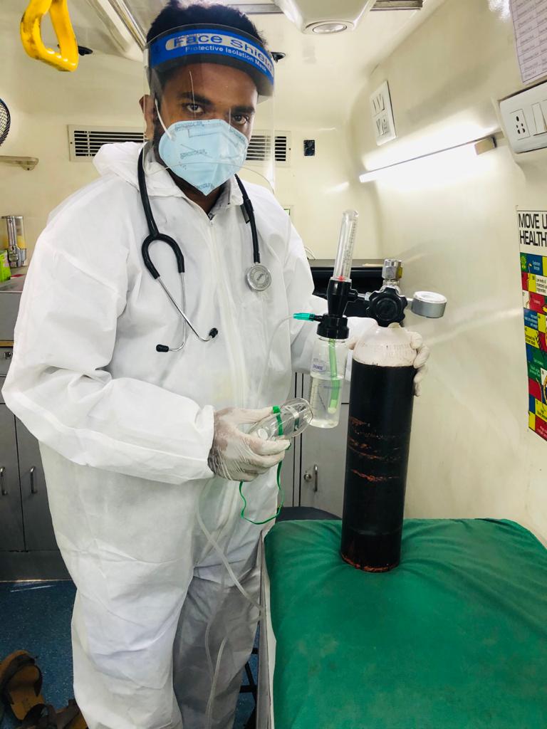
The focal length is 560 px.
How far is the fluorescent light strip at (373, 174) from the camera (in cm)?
156.2
